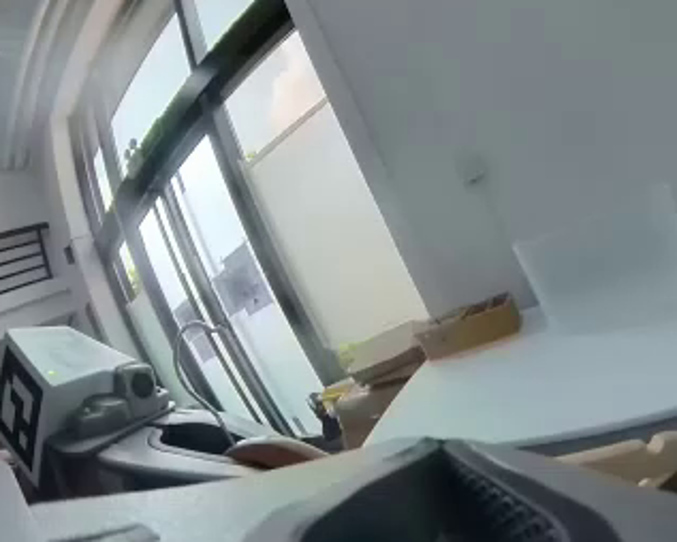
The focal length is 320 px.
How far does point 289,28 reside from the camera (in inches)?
69.52

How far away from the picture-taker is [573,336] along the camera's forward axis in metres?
0.601

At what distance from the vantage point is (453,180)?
1.082 m

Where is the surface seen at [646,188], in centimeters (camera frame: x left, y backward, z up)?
(-95.0, -70.3, 28.3)

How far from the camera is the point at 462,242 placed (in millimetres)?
1111

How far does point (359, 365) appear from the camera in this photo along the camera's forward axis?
1.184m

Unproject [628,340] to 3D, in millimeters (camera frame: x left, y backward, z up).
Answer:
(-552, -449, -139)

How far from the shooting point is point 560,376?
49.9 centimetres

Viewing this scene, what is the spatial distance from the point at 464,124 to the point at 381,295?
1015 millimetres

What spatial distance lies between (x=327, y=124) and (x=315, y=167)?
9.77 inches

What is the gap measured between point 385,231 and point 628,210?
4.073ft

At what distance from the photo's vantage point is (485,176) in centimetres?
101.2

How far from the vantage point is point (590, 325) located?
22.45 inches

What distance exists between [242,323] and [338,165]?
4.763 feet

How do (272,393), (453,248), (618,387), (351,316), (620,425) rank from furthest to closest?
(272,393) → (351,316) → (453,248) → (618,387) → (620,425)

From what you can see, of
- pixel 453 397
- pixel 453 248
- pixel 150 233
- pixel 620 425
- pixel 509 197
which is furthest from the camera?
pixel 150 233

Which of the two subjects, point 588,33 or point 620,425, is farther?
point 588,33

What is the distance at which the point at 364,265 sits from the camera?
70.27 inches

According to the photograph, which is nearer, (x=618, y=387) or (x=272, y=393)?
(x=618, y=387)

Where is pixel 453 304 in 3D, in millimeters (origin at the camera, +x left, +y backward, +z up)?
(-437, -1179, -129)

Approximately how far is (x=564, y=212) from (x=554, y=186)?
0.313 feet

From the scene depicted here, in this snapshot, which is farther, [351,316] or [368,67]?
[351,316]

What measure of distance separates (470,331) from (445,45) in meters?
1.016
